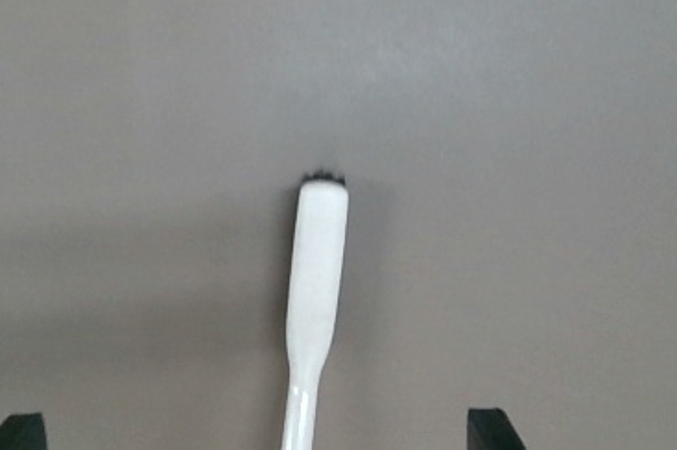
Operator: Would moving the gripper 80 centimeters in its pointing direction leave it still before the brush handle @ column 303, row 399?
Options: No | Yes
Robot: No
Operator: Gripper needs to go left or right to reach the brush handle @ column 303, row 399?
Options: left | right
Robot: right
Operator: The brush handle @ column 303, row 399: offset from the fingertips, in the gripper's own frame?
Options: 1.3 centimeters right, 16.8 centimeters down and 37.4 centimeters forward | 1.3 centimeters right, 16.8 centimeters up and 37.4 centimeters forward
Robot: 1.3 centimeters right, 16.8 centimeters down and 37.4 centimeters forward
